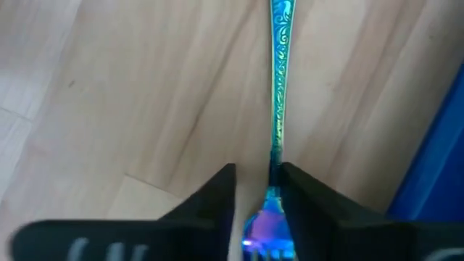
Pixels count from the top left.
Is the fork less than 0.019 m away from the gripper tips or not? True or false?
False.
